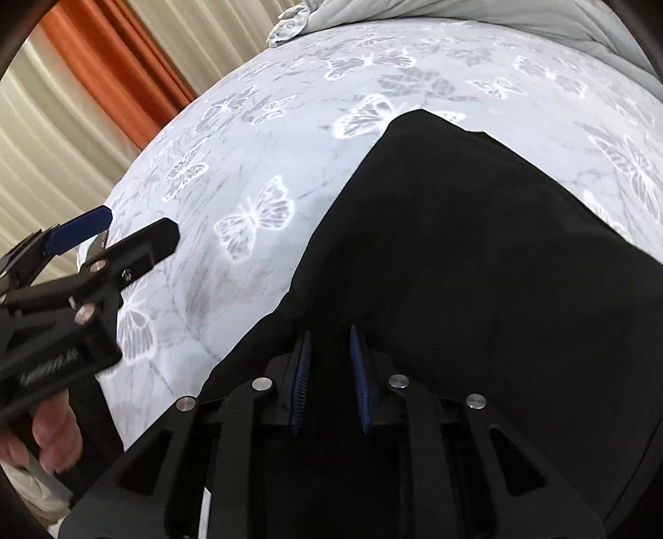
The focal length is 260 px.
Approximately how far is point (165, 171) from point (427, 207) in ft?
1.290

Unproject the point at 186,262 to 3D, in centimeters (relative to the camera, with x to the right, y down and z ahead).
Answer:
(-12.4, -0.6, 19.7)

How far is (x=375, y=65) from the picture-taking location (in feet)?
0.922

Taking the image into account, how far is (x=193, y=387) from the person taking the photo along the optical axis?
13.7cm

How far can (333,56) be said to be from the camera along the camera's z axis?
356mm

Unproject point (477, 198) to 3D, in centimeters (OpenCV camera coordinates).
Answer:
(7.9, -3.8, 11.6)

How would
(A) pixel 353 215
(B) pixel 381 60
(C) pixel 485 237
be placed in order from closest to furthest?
(C) pixel 485 237
(A) pixel 353 215
(B) pixel 381 60

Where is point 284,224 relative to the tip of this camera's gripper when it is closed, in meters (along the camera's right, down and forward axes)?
(-0.033, -0.068, 0.047)

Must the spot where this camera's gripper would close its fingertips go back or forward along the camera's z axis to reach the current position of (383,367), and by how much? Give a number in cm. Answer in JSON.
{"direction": "back", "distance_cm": 4.3}

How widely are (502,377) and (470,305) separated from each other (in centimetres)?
3.6

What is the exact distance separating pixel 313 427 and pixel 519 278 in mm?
116

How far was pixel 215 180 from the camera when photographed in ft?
0.798

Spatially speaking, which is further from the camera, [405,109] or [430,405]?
[405,109]

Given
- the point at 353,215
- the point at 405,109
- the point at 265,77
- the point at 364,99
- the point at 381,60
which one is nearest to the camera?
the point at 353,215

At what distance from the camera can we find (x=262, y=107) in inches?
12.02

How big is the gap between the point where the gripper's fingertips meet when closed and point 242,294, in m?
0.068

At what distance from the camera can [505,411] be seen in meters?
0.075

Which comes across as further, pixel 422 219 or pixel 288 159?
pixel 288 159

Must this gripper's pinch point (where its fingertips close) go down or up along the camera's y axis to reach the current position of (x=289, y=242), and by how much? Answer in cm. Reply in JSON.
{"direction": "up", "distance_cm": 5.4}

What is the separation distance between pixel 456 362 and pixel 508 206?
0.085 metres

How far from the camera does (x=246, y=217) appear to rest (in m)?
0.195

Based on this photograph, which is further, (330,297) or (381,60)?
(381,60)

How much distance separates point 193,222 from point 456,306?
0.231m

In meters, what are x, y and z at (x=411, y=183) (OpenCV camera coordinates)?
(0.045, -0.047, 0.130)

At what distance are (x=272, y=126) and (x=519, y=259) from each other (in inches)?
10.97

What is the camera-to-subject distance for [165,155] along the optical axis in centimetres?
36.7

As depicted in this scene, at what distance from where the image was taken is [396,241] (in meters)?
0.123
